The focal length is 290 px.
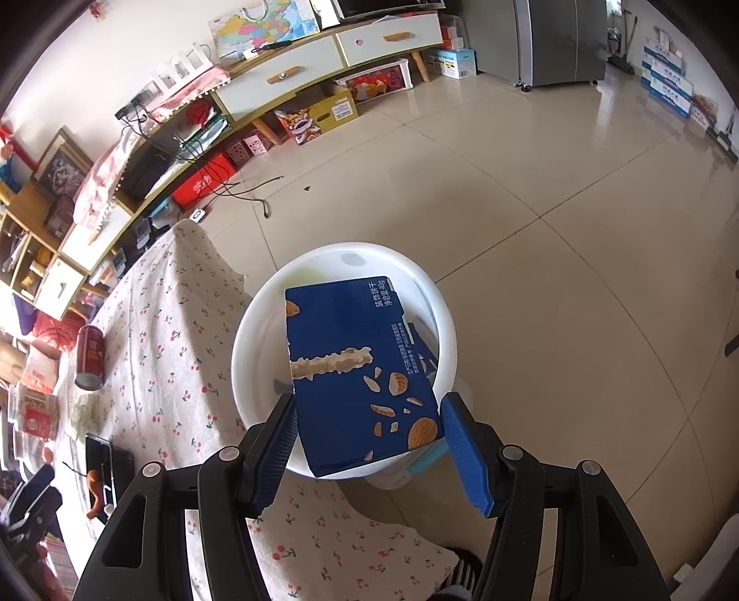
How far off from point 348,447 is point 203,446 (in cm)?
17.0

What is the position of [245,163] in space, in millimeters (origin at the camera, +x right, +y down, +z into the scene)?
(-533, -684, 977)

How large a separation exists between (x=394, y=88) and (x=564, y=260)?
1.051m

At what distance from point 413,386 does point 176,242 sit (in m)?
0.392

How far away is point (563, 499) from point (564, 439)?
44.8 centimetres

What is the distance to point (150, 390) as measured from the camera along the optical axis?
0.227 m

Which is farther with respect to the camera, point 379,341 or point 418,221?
point 418,221

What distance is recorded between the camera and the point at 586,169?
56.7cm

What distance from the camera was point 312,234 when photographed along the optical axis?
68.5cm

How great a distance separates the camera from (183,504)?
0.057 meters

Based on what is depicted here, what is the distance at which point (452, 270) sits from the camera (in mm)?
550

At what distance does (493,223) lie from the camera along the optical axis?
0.569 m

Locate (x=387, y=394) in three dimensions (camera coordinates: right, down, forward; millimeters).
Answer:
(6, 28, 114)

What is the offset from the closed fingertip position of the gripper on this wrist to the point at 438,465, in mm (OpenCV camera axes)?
(109, 194, 292)

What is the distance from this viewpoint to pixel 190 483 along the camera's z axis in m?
0.062

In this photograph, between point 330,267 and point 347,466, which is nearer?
point 347,466

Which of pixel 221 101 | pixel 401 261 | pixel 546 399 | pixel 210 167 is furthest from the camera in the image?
pixel 210 167

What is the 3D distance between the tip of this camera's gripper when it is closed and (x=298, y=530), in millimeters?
146

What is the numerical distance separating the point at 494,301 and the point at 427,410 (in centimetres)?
45.1

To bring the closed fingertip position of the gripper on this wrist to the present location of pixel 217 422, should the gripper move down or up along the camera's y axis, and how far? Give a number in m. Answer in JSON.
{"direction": "down", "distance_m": 0.043}

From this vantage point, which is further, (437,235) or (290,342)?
(437,235)

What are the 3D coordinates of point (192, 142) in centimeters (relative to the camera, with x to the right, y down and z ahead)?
(-64.4, -66.0, 71.3)

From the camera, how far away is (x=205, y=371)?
22.7 cm

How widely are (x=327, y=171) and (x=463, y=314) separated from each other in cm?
61.6

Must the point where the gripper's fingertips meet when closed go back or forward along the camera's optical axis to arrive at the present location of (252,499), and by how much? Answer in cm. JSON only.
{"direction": "back", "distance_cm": 7.0}

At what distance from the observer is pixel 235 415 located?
0.713ft

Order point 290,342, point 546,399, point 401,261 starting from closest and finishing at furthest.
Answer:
point 290,342 → point 401,261 → point 546,399
